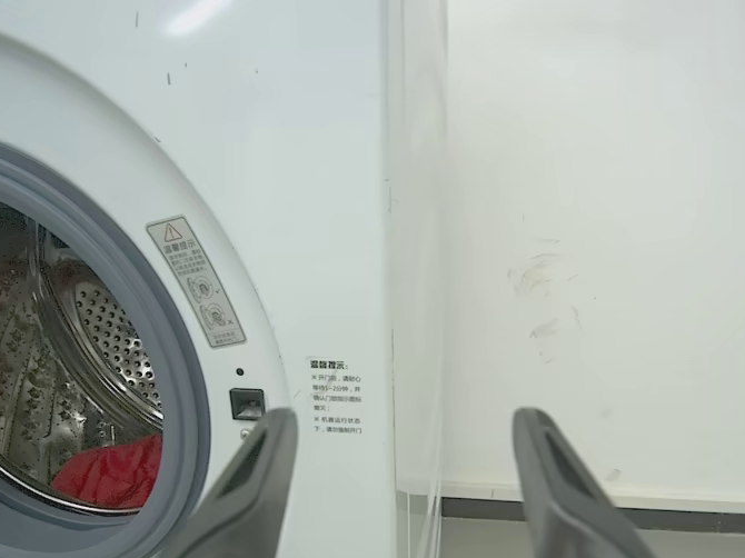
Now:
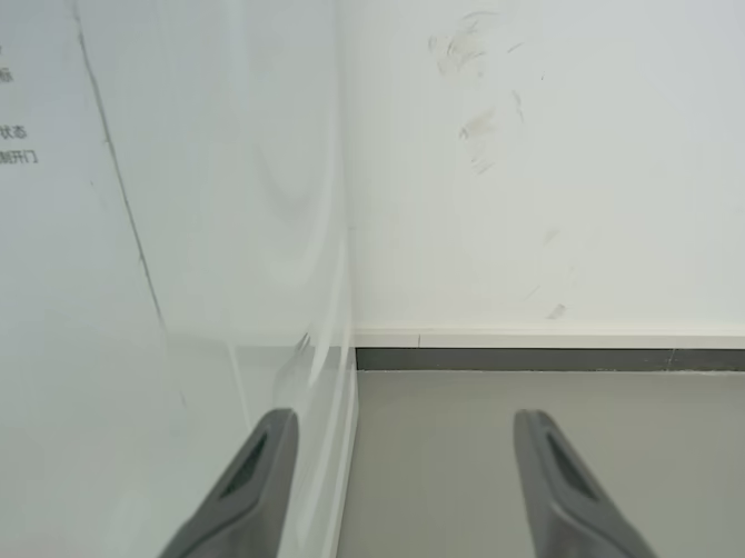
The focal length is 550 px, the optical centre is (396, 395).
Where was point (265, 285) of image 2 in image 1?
[418, 470]
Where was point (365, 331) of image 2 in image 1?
[450, 484]
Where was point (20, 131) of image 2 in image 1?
[357, 420]
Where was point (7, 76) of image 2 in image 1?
[358, 399]
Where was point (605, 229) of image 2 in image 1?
[652, 410]
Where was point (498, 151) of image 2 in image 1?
[562, 349]
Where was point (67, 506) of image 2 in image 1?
out of view
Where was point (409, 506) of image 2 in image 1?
out of view
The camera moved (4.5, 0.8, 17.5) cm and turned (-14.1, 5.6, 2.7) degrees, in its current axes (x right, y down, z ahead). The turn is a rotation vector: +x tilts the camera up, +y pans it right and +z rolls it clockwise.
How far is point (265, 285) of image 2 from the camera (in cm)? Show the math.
Match in image 1: (418, 470)
Lens distortion: small
With the camera's turn undone = (418, 470) rotated by (14.1, -5.6, -2.7) degrees = (364, 334)
Parallax in x = 364 - 265 = 99 px
Pixels from centre = 364 - 396 = -32 px
Depth = (focal length * move right - pixels from centre * move ahead) / parallax = (550 * 4.5 - (-32) * 17.5) / 99 = (2475 - (-560)) / 99 = 3035 / 99 = 30.7 cm
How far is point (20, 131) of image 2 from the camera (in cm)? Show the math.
Match in image 1: (357, 420)
Lens distortion: too large to triangulate
Depth by eye ~ 14.6 cm
